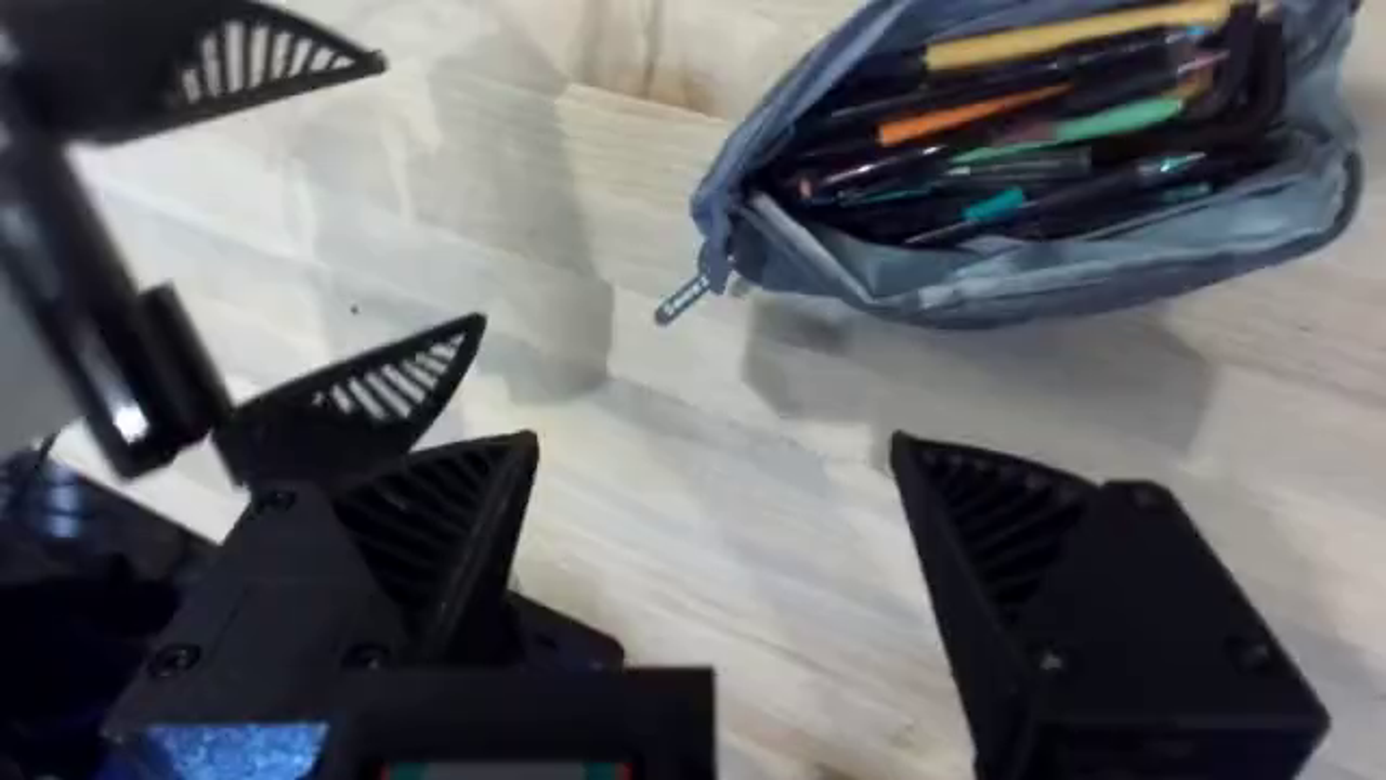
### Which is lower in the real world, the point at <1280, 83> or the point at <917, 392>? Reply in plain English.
Of the point at <1280, 83> and the point at <917, 392>, the point at <917, 392> is lower.

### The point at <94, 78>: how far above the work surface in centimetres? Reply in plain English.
Relative to the work surface, the height of the point at <94, 78> is 19.3 centimetres.

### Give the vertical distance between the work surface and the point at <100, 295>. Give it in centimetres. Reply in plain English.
Measured up from the work surface, the point at <100, 295> is at 21.0 centimetres.

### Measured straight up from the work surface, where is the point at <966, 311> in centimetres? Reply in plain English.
Measured up from the work surface, the point at <966, 311> is at 7.8 centimetres.

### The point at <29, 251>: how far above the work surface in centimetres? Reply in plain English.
The point at <29, 251> is 22.1 centimetres above the work surface.

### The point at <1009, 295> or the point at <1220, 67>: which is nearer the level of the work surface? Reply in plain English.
Of the point at <1009, 295> and the point at <1220, 67>, the point at <1220, 67> is lower.

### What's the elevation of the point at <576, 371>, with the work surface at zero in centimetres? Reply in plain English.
Relative to the work surface, the height of the point at <576, 371> is 0.0 centimetres.

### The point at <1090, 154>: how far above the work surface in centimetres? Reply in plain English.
Relative to the work surface, the height of the point at <1090, 154> is 3.1 centimetres.

